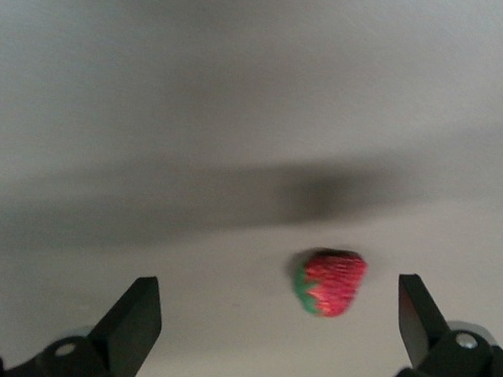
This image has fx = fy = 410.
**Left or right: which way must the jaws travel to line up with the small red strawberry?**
Right

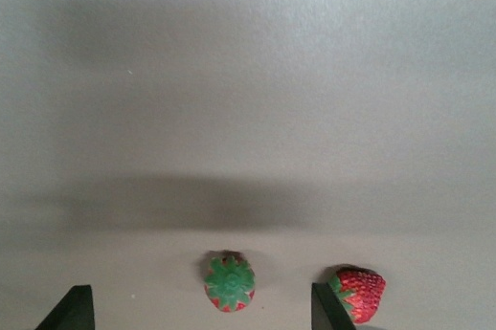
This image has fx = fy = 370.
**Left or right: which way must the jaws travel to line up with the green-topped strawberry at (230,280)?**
Right

